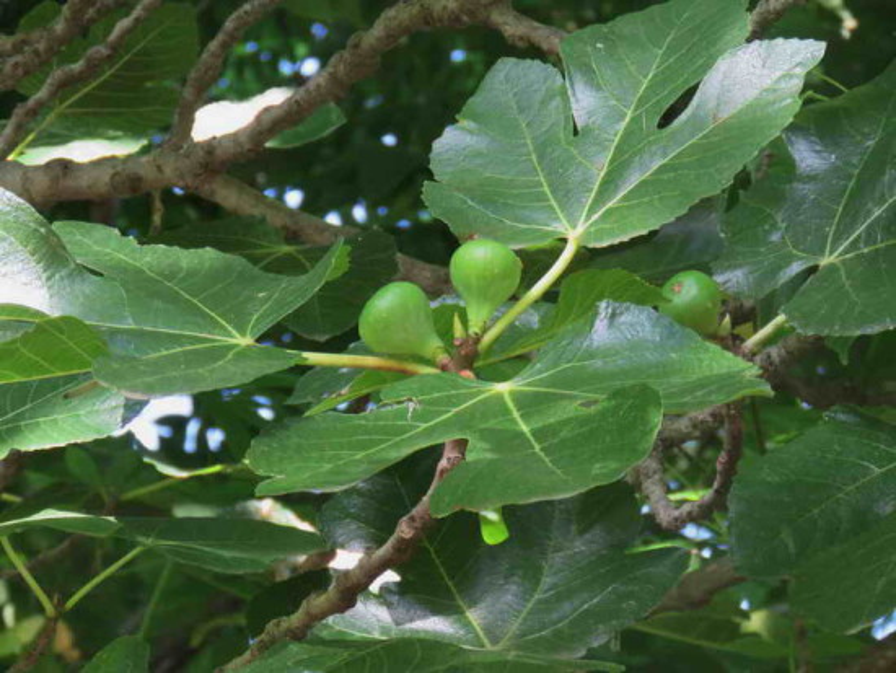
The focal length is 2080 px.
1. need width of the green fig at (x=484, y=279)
2.6 cm.
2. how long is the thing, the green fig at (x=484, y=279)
3.7 cm.
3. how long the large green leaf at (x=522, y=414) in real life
18.1 cm.
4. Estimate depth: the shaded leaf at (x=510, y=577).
87.4 cm.
